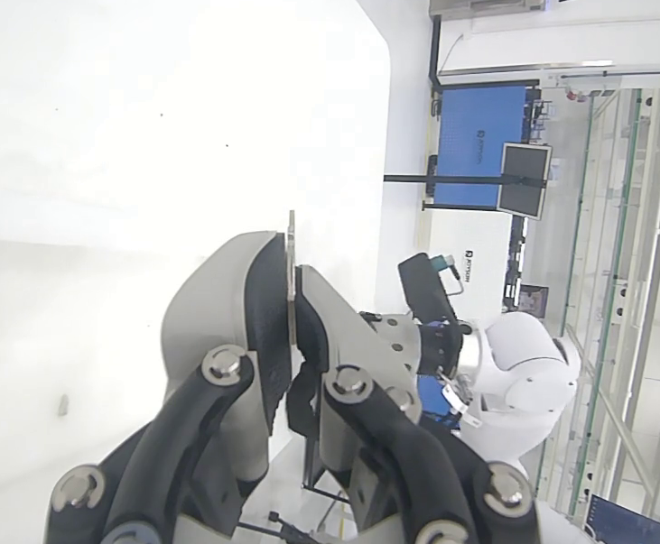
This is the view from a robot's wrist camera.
1. How far is the surface at <659, 297> from me, looking through this camera (centimetres)? Number only.
433.3
2. How far away from the viewer does the surface at <283, 281> sit (centimetres)? Number only.
12.3
3. Give me the depth of the surface at <615, 410>. I need it in centimetres. Number only.
454.0
4. What's the as-the-crow-flies distance from the surface at <615, 410> to the surface at <283, 281> (centimetres)? Number only.
546.0
5. Distance from camera to the surface at <350, 216> minus distance to the surface at <218, 407>: what is it (centimetres)? Number only.
59.6
6. Pick the farther one: the surface at <63, 32> or the surface at <527, 137>.
surface at <527, 137>
